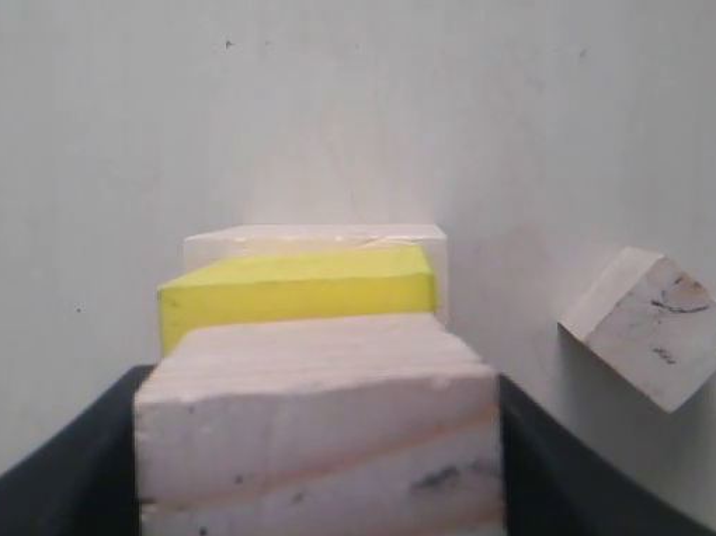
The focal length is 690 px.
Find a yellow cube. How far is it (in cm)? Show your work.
Pixel: (292, 291)
Opposite edges: (160, 312), (430, 267)
Size in the image = √((430 − 160)² + (312 − 267)²) = 274 px
Actual size ≈ 5.9 cm
Distance = focal length × actual size / size in the image = 690 × 5.9 / 274 = 14.9 cm
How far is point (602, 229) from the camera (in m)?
0.271
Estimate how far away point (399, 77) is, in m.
0.278
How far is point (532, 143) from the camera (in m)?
0.272
